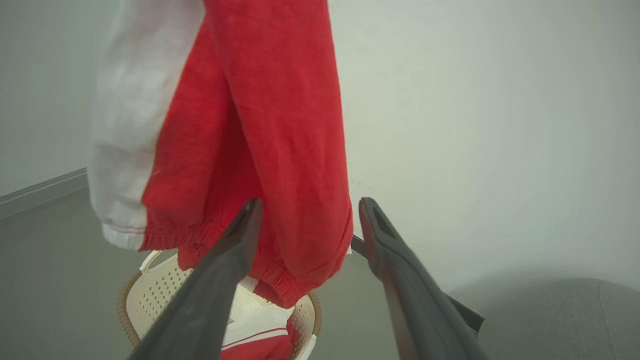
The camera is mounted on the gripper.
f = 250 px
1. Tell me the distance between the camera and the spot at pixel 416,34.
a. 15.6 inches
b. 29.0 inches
a
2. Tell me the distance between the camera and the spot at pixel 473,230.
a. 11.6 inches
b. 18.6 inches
b
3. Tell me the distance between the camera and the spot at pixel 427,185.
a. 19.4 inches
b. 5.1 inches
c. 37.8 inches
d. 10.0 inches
a
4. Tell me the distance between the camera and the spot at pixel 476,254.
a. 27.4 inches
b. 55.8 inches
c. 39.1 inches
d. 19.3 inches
d
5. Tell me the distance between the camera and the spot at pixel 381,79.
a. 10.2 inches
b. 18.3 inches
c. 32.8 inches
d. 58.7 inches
b
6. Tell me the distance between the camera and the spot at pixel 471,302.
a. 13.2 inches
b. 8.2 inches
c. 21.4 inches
c
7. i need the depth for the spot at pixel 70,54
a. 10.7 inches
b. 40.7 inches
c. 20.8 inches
c
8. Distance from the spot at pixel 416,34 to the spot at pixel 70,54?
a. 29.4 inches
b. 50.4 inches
a
